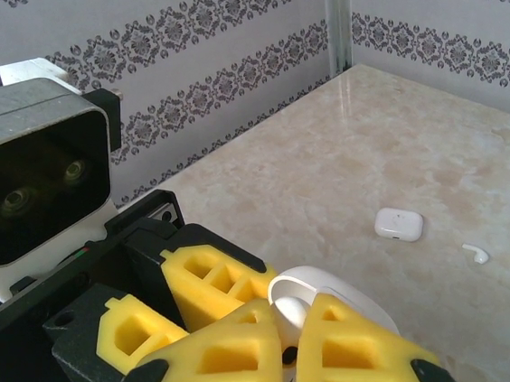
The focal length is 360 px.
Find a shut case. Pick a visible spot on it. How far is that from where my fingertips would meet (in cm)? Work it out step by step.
Where the fingertips would meet: at (291, 320), depth ≈ 9.3 cm
Shut case: at (398, 224), depth ≈ 45.9 cm
Forward = object depth - fingertip depth = 45.9 - 9.3 = 36.6 cm
Right of the fingertips ≈ 14.1 cm
Down from the fingertips ≈ 1.4 cm
Distance = √(forward² + right² + down²) = √(36.6² + 14.1² + 1.4²) = 39.2 cm
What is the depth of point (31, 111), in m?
0.09
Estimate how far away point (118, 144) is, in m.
0.14
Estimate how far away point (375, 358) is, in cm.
6.7
